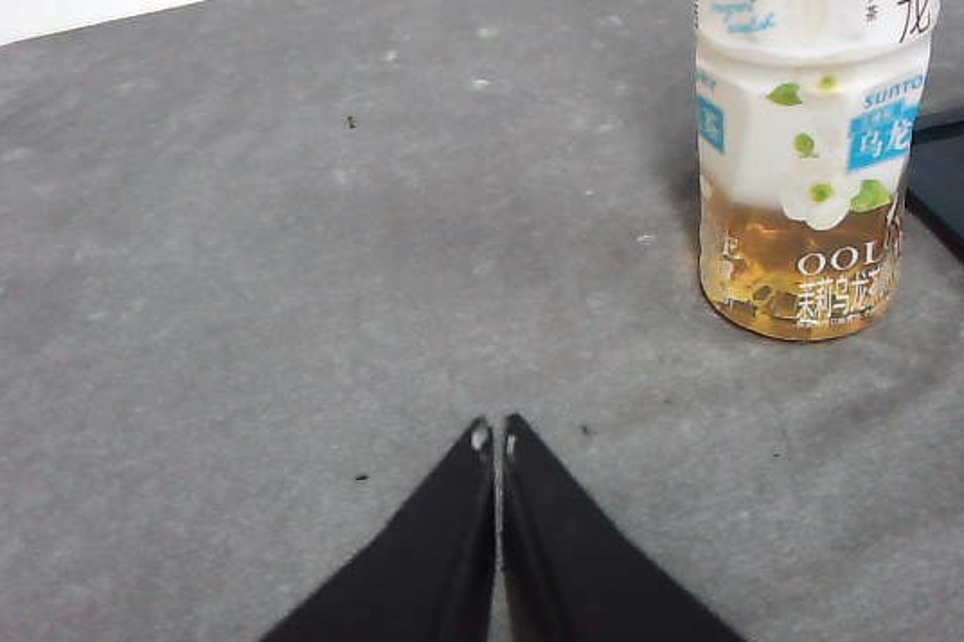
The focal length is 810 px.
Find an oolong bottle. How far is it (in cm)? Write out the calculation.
Location: (819, 63)
Endpoints: (695, 77), (925, 77)
Apparent size = 925 - 695 = 230 px
Physical size ≈ 5.9 cm
Depth = focal length * physical size / apparent size = 810 * 5.9 / 230 = 20.8 cm
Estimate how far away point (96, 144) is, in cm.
47.4
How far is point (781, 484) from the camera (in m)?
0.229
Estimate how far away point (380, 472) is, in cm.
25.8
